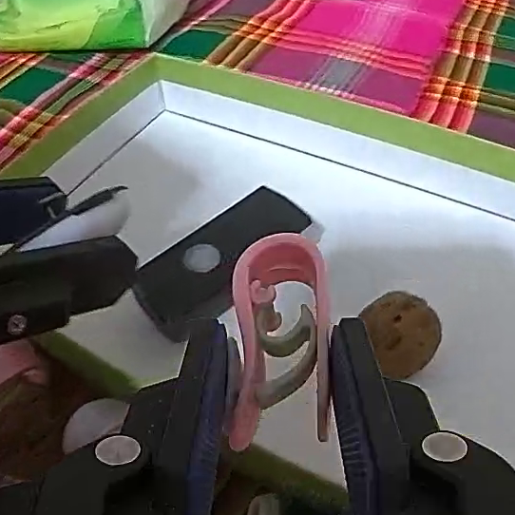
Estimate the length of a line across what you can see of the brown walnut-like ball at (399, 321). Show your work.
Actual size ≈ 2.7 cm
Edge pixels: (387, 292), (421, 370)
Size in the image = sqrt((421 - 387)^2 + (370 - 292)^2) = 85 px
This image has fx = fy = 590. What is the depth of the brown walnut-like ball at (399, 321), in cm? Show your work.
Depth = focal length * actual size / size in the image = 590 * 2.7 / 85 = 18.7 cm
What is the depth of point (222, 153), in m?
0.28
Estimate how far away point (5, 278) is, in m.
0.12
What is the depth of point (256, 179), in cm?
26.4
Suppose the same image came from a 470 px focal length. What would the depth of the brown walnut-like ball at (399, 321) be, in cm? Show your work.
Depth = focal length * actual size / size in the image = 470 * 2.7 / 85 = 14.9 cm
